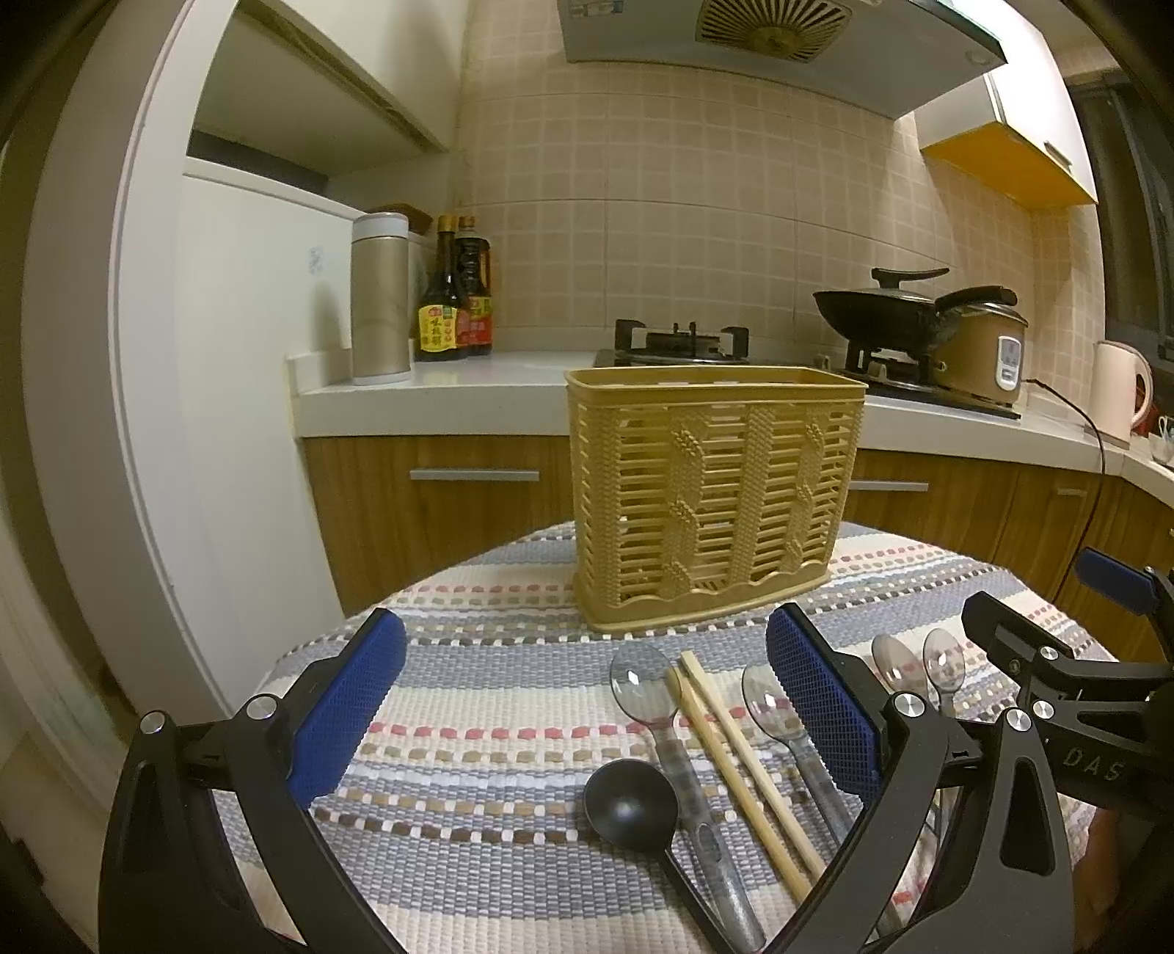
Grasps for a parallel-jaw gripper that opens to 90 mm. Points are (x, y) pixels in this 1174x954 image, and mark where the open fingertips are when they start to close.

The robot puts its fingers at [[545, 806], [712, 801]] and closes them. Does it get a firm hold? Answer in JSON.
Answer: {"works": true}

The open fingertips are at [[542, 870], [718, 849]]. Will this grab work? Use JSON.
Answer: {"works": false, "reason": "slips"}

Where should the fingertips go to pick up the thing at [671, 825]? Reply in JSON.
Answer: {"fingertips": [[556, 804], [702, 815]]}

